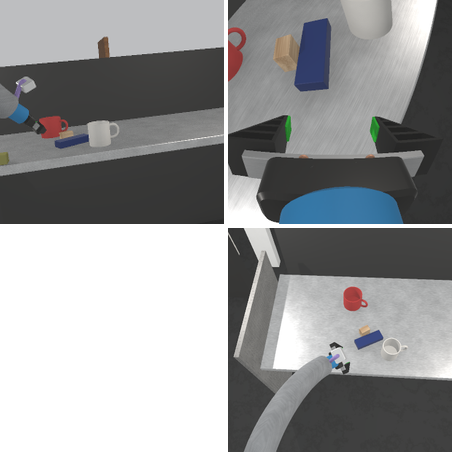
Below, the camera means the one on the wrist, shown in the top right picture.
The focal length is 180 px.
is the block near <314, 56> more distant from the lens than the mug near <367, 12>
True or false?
true

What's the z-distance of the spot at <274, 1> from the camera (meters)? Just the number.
0.39

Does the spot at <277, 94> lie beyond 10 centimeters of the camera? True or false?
true

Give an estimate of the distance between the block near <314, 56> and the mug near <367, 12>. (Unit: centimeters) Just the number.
10

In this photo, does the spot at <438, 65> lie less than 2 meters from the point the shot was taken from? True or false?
true

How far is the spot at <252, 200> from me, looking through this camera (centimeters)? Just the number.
23

